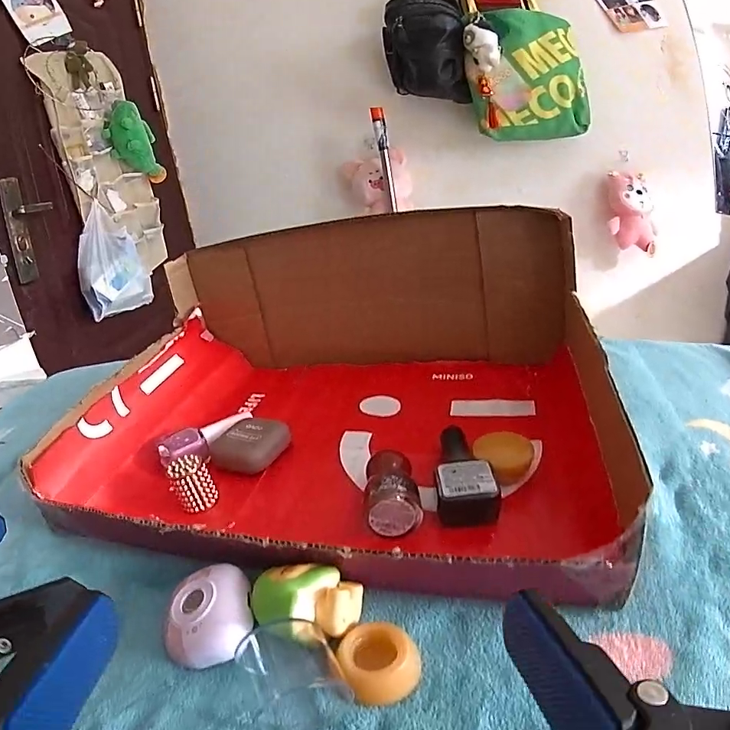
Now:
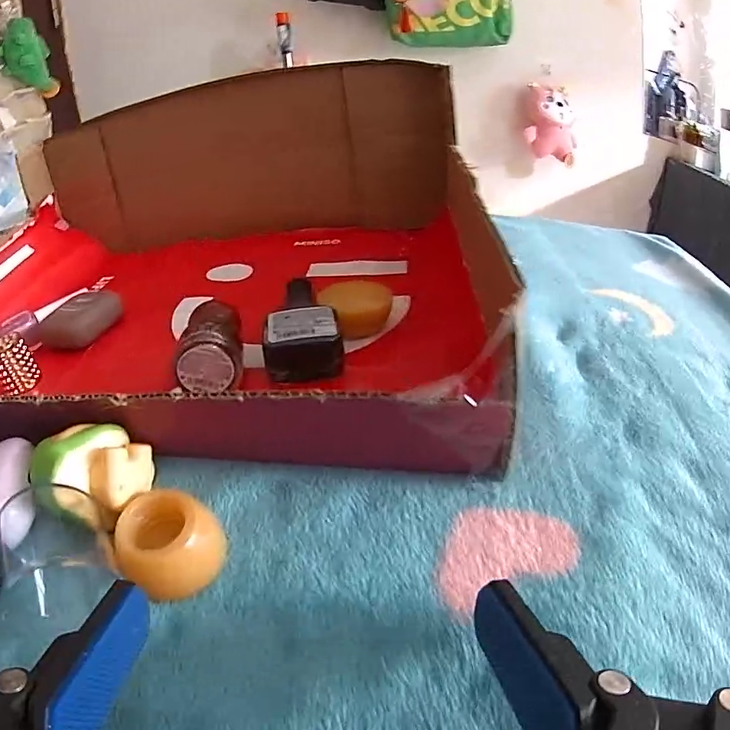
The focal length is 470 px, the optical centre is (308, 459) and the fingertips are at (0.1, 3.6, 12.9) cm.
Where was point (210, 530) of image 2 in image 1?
[414, 656]
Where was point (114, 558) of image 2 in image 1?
[344, 675]
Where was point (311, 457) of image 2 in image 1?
[478, 592]
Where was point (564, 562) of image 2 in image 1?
[660, 671]
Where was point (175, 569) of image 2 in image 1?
[390, 685]
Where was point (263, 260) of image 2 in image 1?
[407, 393]
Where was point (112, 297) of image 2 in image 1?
[280, 427]
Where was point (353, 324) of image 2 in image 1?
[503, 474]
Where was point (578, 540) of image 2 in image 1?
[670, 655]
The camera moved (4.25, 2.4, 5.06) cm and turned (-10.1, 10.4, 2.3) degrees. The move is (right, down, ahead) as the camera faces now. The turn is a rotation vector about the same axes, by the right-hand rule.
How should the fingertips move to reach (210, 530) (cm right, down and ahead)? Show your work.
In image 1: (414, 656)
Lens distortion: too large to triangulate
Depth ≈ 14.0 cm
Right of the camera = (x - centre x) * depth / focal length = (210 - 308) * 14.0 / 470 = -2.9 cm
Down from the camera = (y - centre y) * depth / focal length = (530 - 459) * 14.0 / 470 = 2.1 cm
From the fingertips = (right, down, depth) - fingertips = (-2.9, 2.1, 14.0) - (0.1, 3.6, 12.9) = (-3.0, -1.5, 1.1) cm
Between the fingers? maybe
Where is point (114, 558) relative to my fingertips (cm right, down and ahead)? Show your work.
In image 1: (344, 675)
Lens distortion: too large to triangulate
Depth ≈ 13.6 cm
Right of the camera ≈ -6.1 cm
Down from the camera ≈ 3.1 cm
From the fingertips = (right, down, depth) - fingertips = (-6.1, 3.1, 13.6) - (0.1, 3.6, 12.9) = (-6.2, -0.5, 0.7) cm
Between the fingers? no
